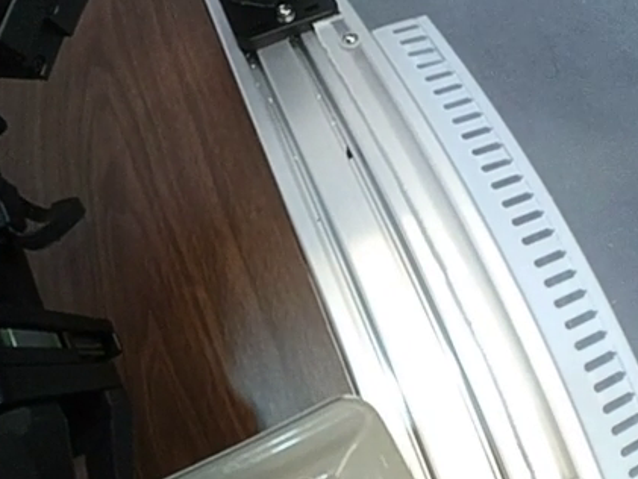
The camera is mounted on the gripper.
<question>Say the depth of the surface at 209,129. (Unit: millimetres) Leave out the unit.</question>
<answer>289</answer>
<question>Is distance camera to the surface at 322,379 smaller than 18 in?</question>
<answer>yes</answer>
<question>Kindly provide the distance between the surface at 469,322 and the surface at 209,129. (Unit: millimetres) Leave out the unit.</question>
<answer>179</answer>
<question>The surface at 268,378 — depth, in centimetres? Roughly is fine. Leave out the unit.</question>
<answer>23</answer>
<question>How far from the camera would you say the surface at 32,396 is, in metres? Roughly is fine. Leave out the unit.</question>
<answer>0.10</answer>
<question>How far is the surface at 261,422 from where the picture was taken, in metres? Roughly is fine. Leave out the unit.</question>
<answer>0.22</answer>
